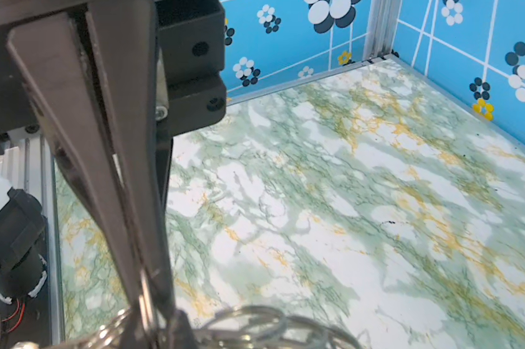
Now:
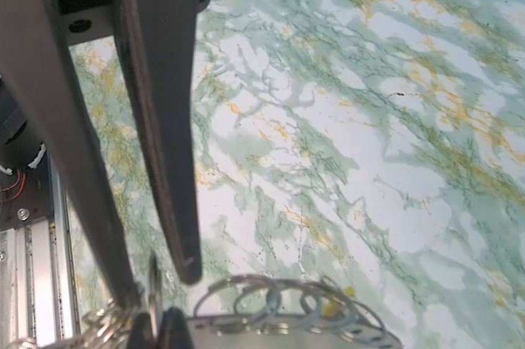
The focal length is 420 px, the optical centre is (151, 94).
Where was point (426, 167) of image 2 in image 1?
[425, 297]
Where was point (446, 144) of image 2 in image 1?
[441, 274]
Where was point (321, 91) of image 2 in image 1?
[316, 219]
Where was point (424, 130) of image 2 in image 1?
[418, 259]
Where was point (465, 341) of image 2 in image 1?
out of view
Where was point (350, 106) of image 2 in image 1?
[345, 234]
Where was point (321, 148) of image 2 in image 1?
[320, 277]
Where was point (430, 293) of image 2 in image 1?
out of view
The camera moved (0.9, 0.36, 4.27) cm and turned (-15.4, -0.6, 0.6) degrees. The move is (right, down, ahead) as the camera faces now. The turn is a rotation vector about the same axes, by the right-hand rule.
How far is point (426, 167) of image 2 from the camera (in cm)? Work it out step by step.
Same point in image 1: (425, 297)
Lens distortion: small, but non-square pixels can throw off triangulation
Depth by eye ≈ 48.4 cm
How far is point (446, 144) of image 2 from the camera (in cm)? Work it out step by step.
Same point in image 1: (441, 274)
Lens distortion: small, but non-square pixels can throw off triangulation
Depth by eye ≈ 49.5 cm
